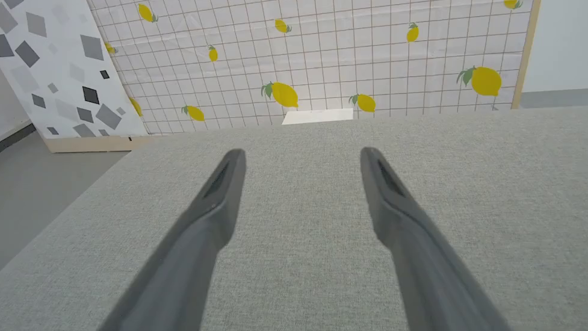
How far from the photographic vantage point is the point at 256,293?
0.701 feet

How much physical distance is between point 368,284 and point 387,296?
14mm

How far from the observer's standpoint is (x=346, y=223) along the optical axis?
253mm

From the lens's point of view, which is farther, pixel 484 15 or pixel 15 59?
pixel 15 59

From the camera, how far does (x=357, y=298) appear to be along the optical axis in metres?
0.198

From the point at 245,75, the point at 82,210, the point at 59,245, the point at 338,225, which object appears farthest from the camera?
the point at 245,75

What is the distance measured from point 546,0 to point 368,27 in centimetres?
58.0

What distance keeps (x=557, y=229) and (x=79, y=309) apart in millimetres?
365

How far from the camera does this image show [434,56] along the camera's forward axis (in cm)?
81.2

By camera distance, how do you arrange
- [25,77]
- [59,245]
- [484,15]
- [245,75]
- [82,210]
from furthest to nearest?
1. [25,77]
2. [245,75]
3. [484,15]
4. [82,210]
5. [59,245]

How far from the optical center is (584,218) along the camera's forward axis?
0.220 meters

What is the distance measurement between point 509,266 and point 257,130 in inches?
13.46

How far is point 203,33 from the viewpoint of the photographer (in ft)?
2.872

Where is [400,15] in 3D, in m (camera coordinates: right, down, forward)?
(0.288, -0.407, 0.761)

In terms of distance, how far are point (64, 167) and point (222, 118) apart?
0.763m

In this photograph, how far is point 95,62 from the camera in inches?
39.13

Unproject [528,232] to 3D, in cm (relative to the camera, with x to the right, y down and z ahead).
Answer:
(17.3, 5.0, 22.0)

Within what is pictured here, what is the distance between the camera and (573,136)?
30.4 centimetres

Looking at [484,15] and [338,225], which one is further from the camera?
[484,15]

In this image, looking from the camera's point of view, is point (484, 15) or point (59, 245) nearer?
point (59, 245)

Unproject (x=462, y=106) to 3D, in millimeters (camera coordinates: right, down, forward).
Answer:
(506, -179, 873)

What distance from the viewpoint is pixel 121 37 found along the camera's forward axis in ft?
3.030

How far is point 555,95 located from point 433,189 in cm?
112.7
